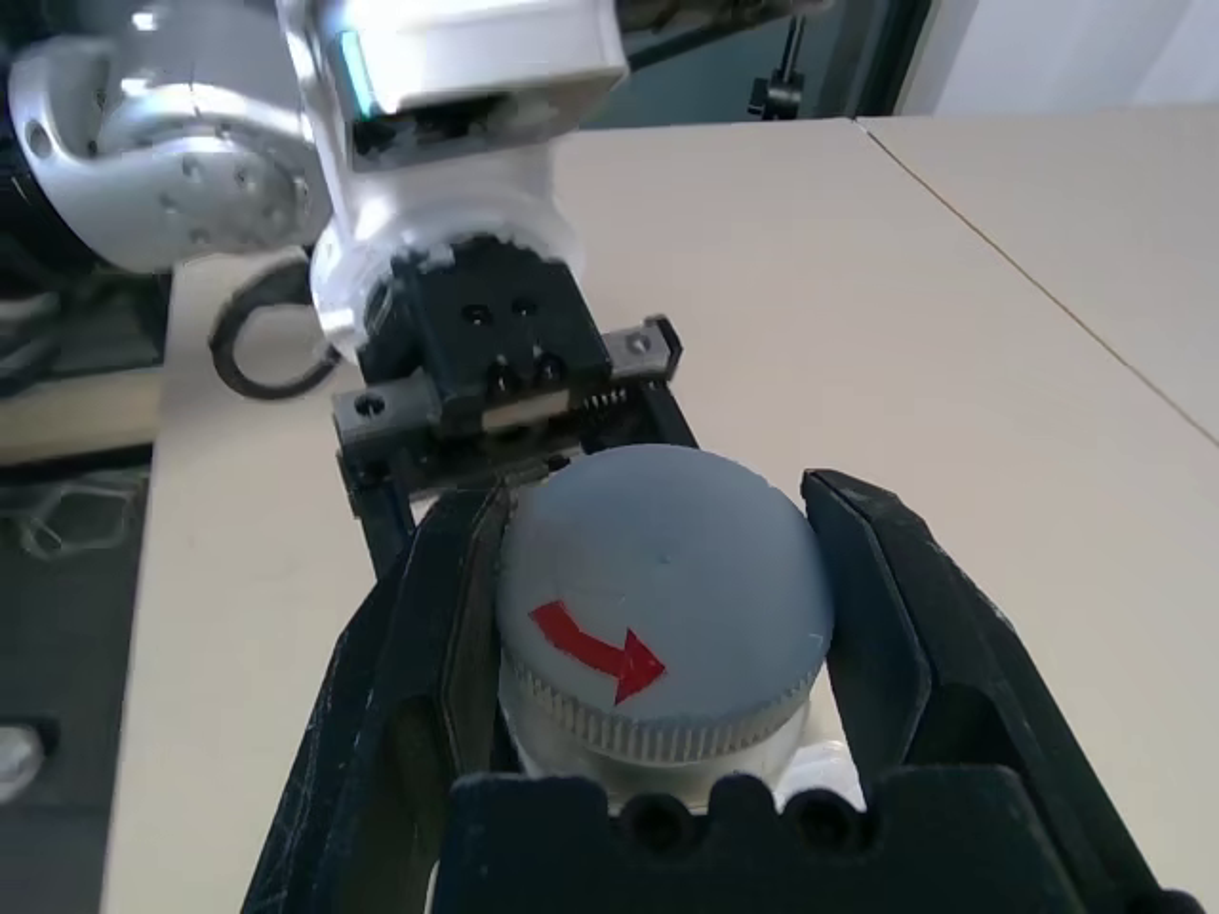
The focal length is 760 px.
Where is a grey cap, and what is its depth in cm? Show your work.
Location: (667, 610)
Edges: (498, 604), (831, 604)
Apparent size = 831 - 498 = 333 px
Real size ≈ 4.8 cm
Depth = focal length × real size / apparent size = 760 × 4.8 / 333 = 11.0 cm
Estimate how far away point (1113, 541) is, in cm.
41.3
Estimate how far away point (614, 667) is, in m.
0.10
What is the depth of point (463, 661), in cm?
8.8
